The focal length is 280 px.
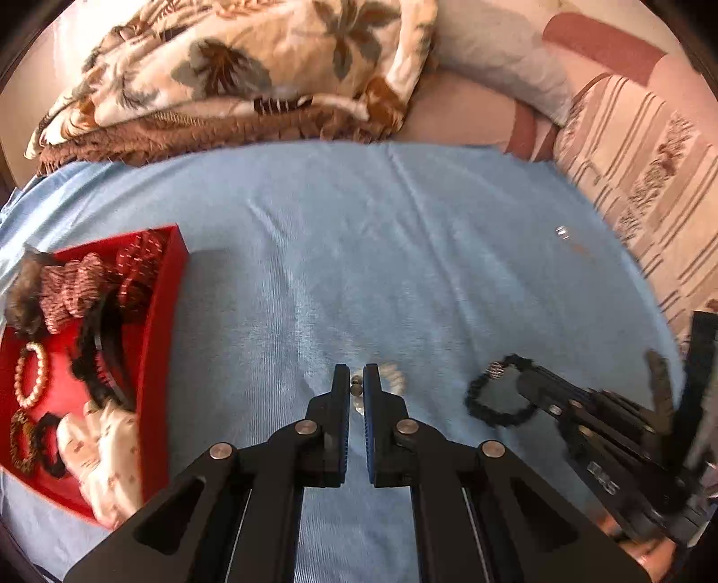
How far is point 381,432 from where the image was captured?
0.249 ft

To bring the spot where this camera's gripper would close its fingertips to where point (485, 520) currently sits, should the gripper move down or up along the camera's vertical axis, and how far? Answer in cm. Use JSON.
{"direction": "down", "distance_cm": 1.9}

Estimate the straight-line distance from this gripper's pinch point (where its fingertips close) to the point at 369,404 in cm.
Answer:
4.3

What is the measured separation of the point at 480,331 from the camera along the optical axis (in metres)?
0.214

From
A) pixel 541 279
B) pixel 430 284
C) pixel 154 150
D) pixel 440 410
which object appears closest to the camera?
pixel 440 410

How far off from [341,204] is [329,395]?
227 millimetres

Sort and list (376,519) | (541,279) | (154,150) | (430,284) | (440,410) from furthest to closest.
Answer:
(154,150) → (541,279) → (430,284) → (440,410) → (376,519)

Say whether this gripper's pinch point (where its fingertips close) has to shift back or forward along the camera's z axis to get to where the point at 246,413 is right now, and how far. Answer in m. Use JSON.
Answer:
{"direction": "forward", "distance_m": 0.025}

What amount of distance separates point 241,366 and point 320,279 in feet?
0.306

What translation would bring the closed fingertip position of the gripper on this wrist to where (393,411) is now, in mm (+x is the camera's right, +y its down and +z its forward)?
(12, 2, -45)

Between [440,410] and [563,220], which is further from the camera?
[563,220]

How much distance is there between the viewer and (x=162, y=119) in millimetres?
277

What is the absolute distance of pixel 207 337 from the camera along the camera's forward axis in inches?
7.08

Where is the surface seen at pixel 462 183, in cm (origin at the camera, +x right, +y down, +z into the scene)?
(14.8, -16.4, 34.3)

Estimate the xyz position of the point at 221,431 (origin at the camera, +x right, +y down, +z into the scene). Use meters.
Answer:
(-0.085, 0.083, 0.145)

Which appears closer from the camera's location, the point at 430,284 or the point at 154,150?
the point at 430,284

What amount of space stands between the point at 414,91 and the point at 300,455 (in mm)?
486

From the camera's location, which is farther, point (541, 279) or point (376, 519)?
point (541, 279)

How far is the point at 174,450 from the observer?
0.425 feet

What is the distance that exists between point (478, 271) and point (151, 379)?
28.5 cm

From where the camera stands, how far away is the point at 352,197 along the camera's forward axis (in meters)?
0.286

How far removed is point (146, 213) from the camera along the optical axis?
0.792ft

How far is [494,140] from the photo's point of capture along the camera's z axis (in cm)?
44.3

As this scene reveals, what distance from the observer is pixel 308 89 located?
307mm

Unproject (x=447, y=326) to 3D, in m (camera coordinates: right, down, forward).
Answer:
(0.073, 0.021, 0.213)

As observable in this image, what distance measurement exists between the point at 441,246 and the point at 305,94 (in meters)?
0.299

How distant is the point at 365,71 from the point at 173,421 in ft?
1.561
